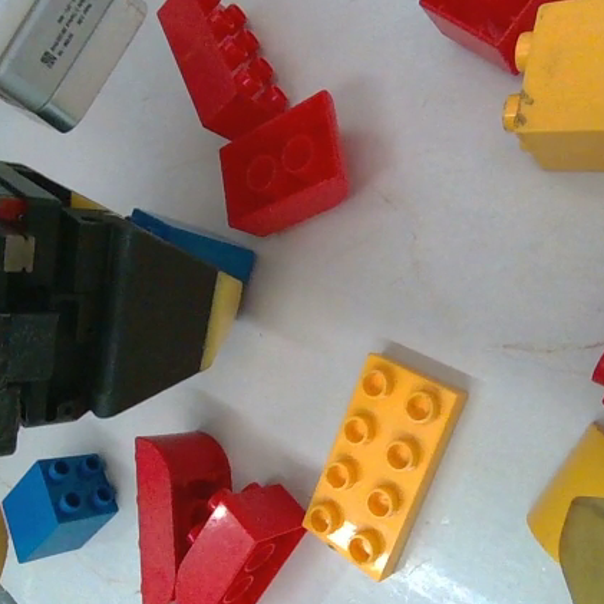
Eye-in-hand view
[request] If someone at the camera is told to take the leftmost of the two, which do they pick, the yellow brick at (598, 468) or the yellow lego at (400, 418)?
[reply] the yellow lego
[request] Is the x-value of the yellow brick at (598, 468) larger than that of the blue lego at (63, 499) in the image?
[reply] yes
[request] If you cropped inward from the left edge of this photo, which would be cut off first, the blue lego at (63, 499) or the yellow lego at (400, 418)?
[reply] the blue lego
